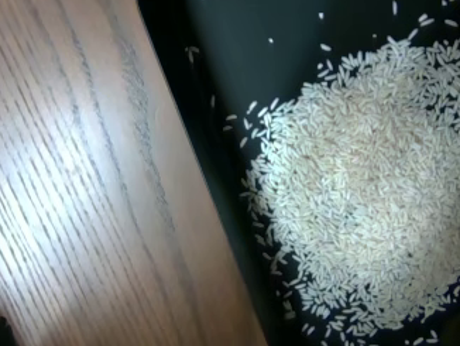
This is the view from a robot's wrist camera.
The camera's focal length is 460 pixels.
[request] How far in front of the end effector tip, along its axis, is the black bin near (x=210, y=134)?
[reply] 6.4 in
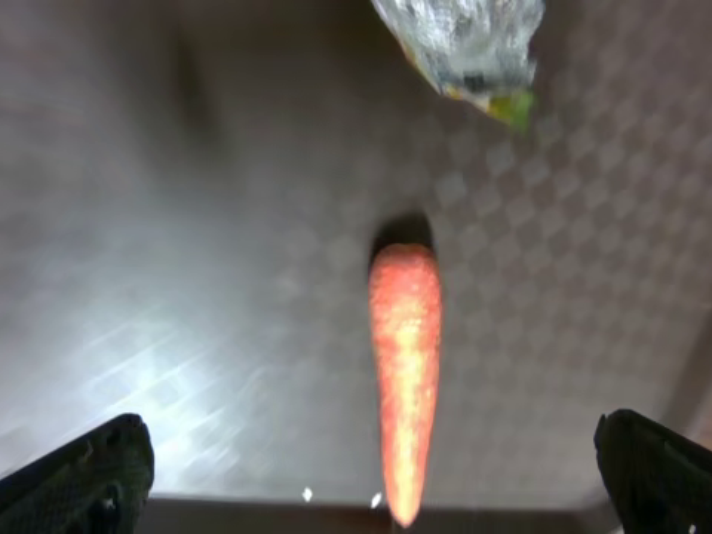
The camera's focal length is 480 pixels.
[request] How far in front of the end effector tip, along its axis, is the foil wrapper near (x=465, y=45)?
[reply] 3.1 in
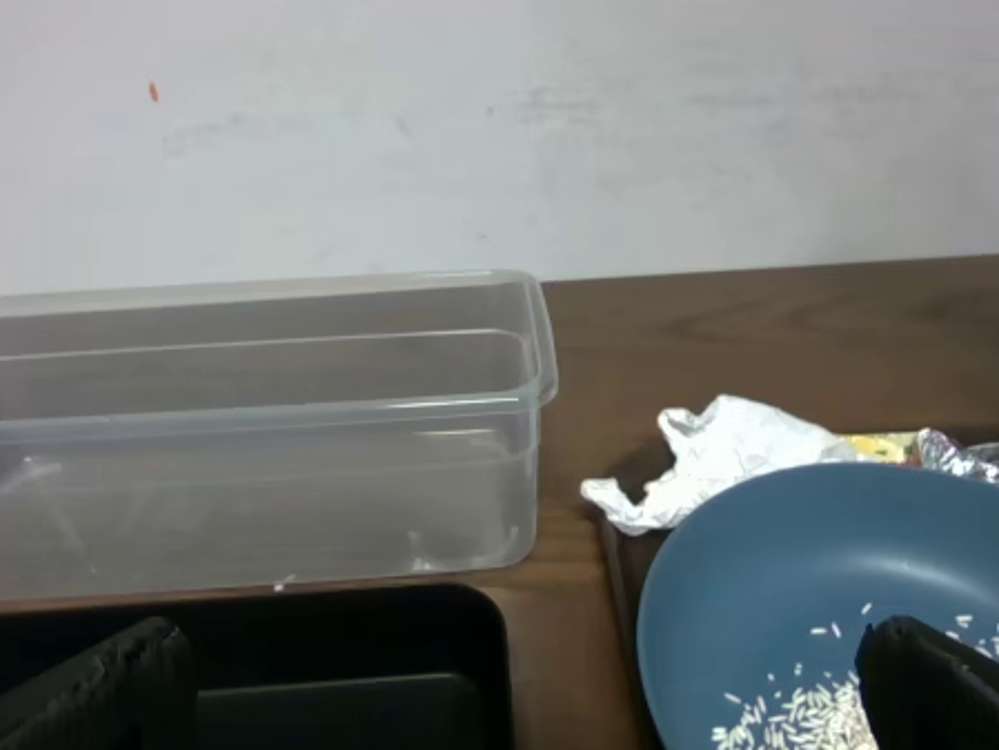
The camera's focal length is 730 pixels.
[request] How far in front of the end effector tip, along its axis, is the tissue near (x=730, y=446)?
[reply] 9.8 in
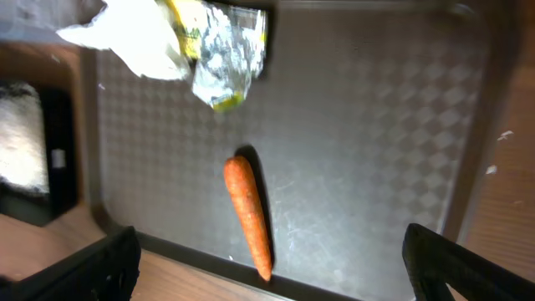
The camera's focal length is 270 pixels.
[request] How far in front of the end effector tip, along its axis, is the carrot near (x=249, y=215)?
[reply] 5.6 in
